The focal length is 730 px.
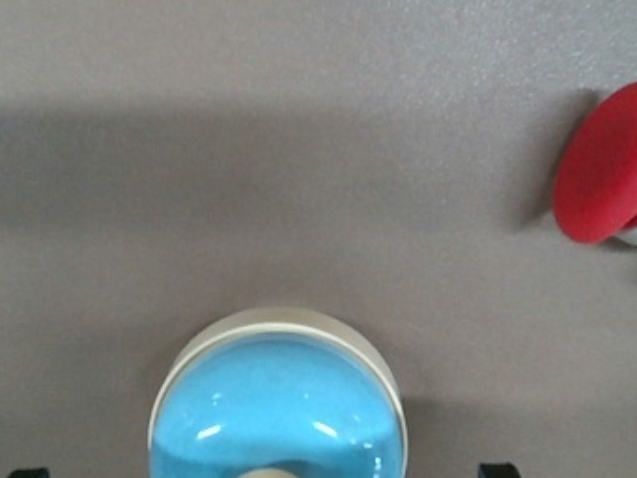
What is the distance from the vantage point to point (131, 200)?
0.18m

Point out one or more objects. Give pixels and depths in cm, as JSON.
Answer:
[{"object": "bell", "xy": [277, 471], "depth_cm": 14.9}]

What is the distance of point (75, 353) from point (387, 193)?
90 mm

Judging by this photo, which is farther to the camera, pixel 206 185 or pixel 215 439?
pixel 206 185

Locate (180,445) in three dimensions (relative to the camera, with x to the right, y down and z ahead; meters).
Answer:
(-0.029, 0.044, 0.155)

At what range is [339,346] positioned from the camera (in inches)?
6.68

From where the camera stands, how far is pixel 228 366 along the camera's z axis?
0.16 m

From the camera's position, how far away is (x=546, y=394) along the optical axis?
18.8cm

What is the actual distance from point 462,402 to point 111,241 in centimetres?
9.9

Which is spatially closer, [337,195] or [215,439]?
[215,439]

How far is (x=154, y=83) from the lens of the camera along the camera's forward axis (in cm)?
17.3

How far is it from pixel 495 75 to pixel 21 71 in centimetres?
11.4

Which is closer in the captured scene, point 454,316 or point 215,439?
point 215,439

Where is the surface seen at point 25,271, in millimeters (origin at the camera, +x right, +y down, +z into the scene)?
(-74, 8, 182)

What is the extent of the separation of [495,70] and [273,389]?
3.58 inches

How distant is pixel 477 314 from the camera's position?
0.18 metres

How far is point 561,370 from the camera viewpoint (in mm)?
187

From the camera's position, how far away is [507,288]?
0.18m
